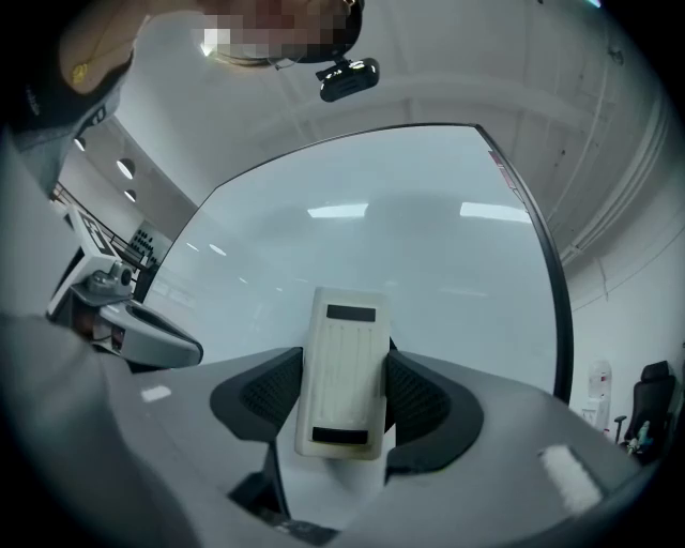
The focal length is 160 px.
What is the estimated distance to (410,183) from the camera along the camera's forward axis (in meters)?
0.218

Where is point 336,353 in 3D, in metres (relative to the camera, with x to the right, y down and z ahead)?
(-0.005, 0.050, 0.092)

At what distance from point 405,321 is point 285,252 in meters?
0.187

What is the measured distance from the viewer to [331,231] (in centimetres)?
21.8

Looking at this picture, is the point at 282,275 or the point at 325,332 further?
the point at 282,275

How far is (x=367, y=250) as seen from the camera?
0.183 meters

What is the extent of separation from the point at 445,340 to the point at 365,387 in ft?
0.261

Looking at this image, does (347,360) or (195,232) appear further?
(195,232)

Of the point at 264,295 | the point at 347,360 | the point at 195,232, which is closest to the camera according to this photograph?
the point at 347,360

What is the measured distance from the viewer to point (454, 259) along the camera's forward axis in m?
0.145

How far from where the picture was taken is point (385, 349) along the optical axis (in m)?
0.093

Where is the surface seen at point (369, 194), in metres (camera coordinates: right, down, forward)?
(0.039, -0.118, 0.232)

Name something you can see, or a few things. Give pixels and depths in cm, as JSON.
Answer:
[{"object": "eraser", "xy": [344, 368], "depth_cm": 8.8}]

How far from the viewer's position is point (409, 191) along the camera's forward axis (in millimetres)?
210

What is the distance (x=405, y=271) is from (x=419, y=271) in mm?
14

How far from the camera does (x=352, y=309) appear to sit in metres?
0.101

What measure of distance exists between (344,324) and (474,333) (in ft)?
0.365

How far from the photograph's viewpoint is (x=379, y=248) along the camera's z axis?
0.586 feet
